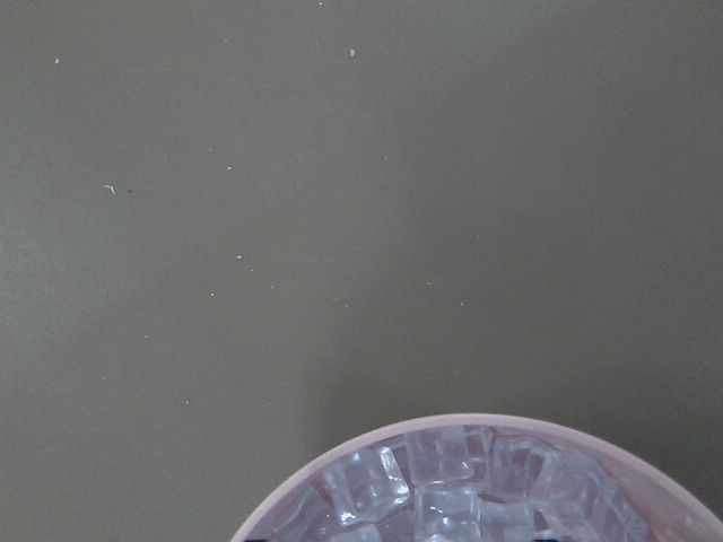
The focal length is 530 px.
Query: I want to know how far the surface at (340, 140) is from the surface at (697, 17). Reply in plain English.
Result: The distance of the surface at (340, 140) from the surface at (697, 17) is about 19.4 cm.
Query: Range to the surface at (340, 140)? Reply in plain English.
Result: The depth of the surface at (340, 140) is 28.2 cm.
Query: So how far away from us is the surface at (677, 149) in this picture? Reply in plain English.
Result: Relative to the camera, the surface at (677, 149) sits at a depth of 26.3 cm.
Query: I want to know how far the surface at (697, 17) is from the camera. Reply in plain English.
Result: The distance from the camera to the surface at (697, 17) is 26.7 cm.
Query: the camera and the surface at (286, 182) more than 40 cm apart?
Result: no
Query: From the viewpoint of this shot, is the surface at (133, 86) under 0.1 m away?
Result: no
